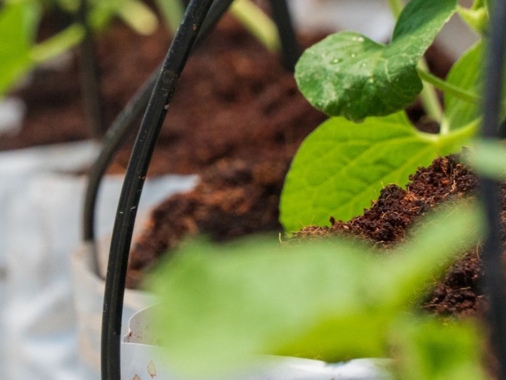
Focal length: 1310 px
The distance from the plant stem near (476, 99) to the green leaf near (304, 309) is 14.2 centimeters.
Measured from the camera, the plant stem near (476, 99) is 35.4 centimeters away.
The distance from the camera to the green leaf near (304, 309) is 23.0 centimeters.
The camera depth at the point at (233, 327) is 22.9 centimeters.
